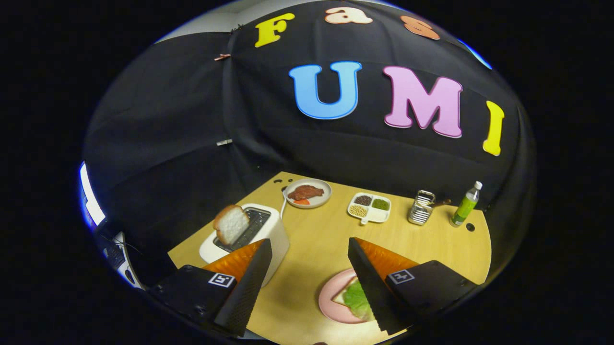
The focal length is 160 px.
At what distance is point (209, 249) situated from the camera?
22.6 cm

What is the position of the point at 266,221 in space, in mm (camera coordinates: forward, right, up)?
(320, -96, -105)

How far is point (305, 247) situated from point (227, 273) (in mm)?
384

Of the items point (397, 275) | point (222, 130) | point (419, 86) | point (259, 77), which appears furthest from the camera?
point (222, 130)

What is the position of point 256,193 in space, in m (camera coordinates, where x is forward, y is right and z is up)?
(0.701, -0.254, -0.080)

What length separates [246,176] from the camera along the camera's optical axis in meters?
0.986

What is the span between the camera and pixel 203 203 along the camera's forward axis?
75.1 cm

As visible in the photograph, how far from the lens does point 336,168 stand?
768 millimetres

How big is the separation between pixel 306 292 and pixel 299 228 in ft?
0.818

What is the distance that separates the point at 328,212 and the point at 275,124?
0.579 m

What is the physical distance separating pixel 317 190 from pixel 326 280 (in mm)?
423

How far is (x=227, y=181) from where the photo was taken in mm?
892

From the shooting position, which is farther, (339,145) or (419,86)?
(339,145)

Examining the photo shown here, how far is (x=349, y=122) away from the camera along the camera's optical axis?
24.41 inches

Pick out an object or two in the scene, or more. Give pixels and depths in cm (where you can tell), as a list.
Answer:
- wooden table (312, 240): 44.6 cm
- pink plate (328, 301)
- white toaster (268, 224): 30.9 cm
- small metal rack (421, 208): 43.5 cm
- green bottle (466, 204)

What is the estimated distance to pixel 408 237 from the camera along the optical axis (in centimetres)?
40.7

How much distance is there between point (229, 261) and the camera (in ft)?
0.300
